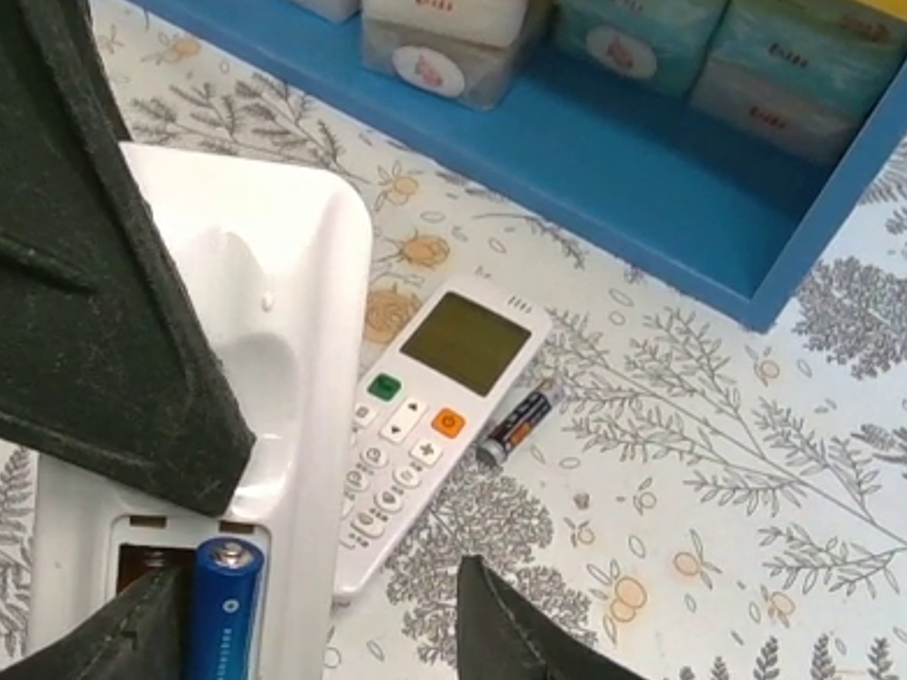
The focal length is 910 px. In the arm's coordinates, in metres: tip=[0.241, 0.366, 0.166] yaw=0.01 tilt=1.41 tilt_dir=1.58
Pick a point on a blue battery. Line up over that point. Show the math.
Blue battery: at (226, 565)
Where the gripper would land: (319, 589)
Gap right in the image ≈ -0.014 m
Gap up in the image ≈ -0.003 m
Image right, in the arm's axes = (cos(yaw), sin(yaw)) = (cos(0.01), sin(0.01)) = (1.000, 0.010)
Image up, in the arm's axes = (-sin(yaw), cos(yaw)) = (-0.010, 1.000)
Move = gap right × image right + gap up × image up = -0.014 × (1.000, 0.010) + (-0.003) × (-0.010, 1.000) = (-0.014, -0.003) m
New position = tip + move = (0.241, 0.366) + (-0.014, -0.003) = (0.227, 0.363) m
Distance to move = √((-0.014)² + (-0.003)²) = 0.014 m
Lined up to begin with (within 0.02 m)? 0.014 < 0.02, so yes
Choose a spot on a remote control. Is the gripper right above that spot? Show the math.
Remote control: at (437, 386)
Where the gripper would land: (319, 589)
Gap right in the image ≈ 0.040 m
Gap up in the image ≈ 0.132 m
Image right, in the arm's axes = (cos(yaw), sin(yaw)) = (cos(0.01), sin(0.01)) = (1.000, 0.010)
Image up, in the arm's axes = (-sin(yaw), cos(yaw)) = (-0.010, 1.000)
Move = gap right × image right + gap up × image up = 0.040 × (1.000, 0.010) + 0.132 × (-0.010, 1.000) = (0.039, 0.132) m
New position = tip + move = (0.241, 0.366) + (0.039, 0.132) = (0.280, 0.498) m
Distance to move = √(0.039² + 0.132²) = 0.138 m
Lined up (within 0.02 m)? 0.138 ≥ 0.02, so no
